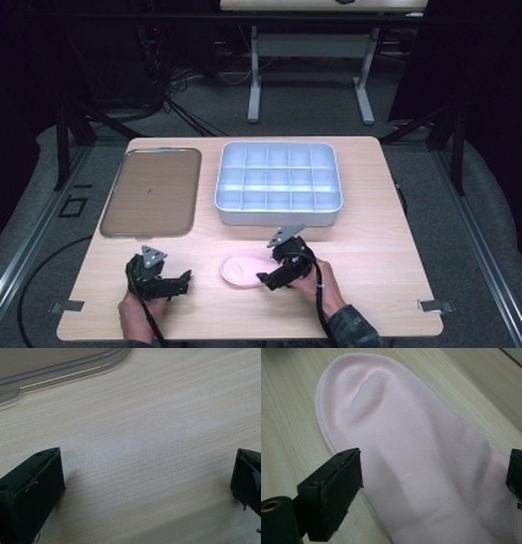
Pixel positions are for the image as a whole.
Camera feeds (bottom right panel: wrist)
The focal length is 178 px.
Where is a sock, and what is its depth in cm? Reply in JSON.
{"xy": [409, 454], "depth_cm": 12.4}
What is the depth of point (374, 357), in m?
0.159
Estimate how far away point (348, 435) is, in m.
0.132
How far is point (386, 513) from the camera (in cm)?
11.1
